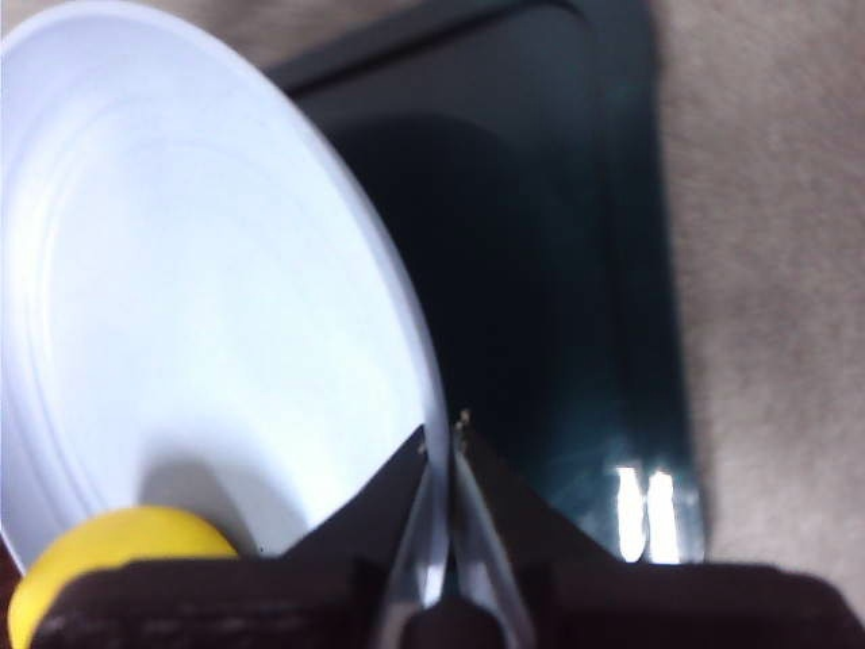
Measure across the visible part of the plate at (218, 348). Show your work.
Actual span ≈ 14.1 cm
Edges: (212, 38), (226, 532)
Span in pixels = √((226 - 212)² + (532 - 38)²) = 494 px
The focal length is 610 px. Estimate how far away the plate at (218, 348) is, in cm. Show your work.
Depth = focal length · actual span / span in pixels = 610 · 14.1 / 494 = 17.4 cm
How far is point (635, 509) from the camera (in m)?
0.149
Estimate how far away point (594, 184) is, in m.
0.146
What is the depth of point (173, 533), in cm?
17.7
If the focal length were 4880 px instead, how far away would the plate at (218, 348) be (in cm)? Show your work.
Depth = focal length · actual span / span in pixels = 4880 · 14.1 / 494 = 139.3 cm
